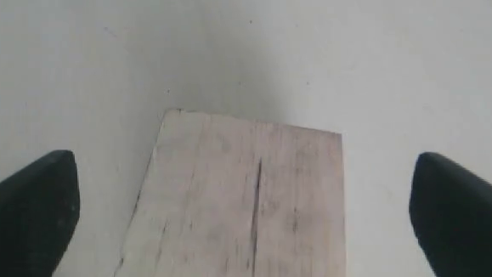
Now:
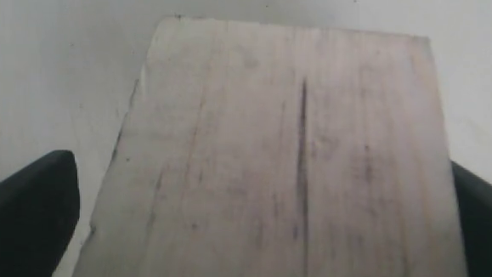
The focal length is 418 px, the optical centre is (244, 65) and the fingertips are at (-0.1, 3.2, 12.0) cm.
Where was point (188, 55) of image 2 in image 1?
[185, 139]
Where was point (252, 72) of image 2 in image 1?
[227, 154]
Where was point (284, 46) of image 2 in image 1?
[248, 136]
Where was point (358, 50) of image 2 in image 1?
[296, 140]
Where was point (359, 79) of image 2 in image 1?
[295, 161]
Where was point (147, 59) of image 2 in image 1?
[157, 140]
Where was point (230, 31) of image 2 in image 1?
[213, 122]
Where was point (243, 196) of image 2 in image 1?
[217, 240]
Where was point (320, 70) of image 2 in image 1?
[271, 153]
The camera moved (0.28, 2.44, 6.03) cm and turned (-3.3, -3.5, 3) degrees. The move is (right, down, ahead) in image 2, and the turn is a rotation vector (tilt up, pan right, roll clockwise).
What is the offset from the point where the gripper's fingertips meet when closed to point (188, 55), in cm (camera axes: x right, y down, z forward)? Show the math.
Same point in image 1: (185, 139)
Lens distortion: small
Corrected for the turn = (185, 139) rotated by (3.3, 3.5, -3) degrees = (215, 116)
Parallax in y = 116 − 55 = 61 px
Pixels from centre = 116 − 65 = 51 px
Depth = (focal length × move down − pixels from centre × move ahead) / parallax = (418 × 2.44 − 51 × 6.03) / 61 = (1019.92 − 307.53) / 61 = 712.39 / 61 = 11.7 cm
Right of the camera = (x − centre x) × depth / focal length = (188 − 244) × 11.7 / 418 = -1.6 cm
Down from the camera = (y − centre y) × depth / focal length = (55 − 65) × 11.7 / 418 = -0.3 cm
From the fingertips = (right, down, depth) − fingertips = (-1.6, -0.3, 11.7) − (-0.1, 3.2, 12.0) = (-1.5, -3.5, -0.3) cm
If I closed now, would that point be between the fingertips? no
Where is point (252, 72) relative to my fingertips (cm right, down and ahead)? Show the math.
Same point in image 1: (227, 154)
Lens distortion: small
Corrected for the turn = (227, 154) rotated by (3.3, 3.5, -3) degrees = (257, 129)
Parallax in y = 129 − 72 = 57 px
Pixels from centre = 129 − 65 = 64 px
Depth = (focal length × move down − pixels from centre × move ahead) / parallax = (418 × 2.44 − 64 × 6.03) / 57 = (1019.92 − 385.92) / 57 = 634 / 57 = 11.1 cm
Right of the camera = (x − centre x) × depth / focal length = (252 − 244) × 11.1 / 418 = 0.2 cm
Down from the camera = (y − centre y) × depth / focal length = (72 − 65) × 11.1 / 418 = 0.2 cm
From the fingertips = (right, down, depth) − fingertips = (0.2, 0.2, 11.1) − (-0.1, 3.2, 12.0) = (0.3, -3.0, -0.9) cm
If I closed now, would that point be between the fingertips? no
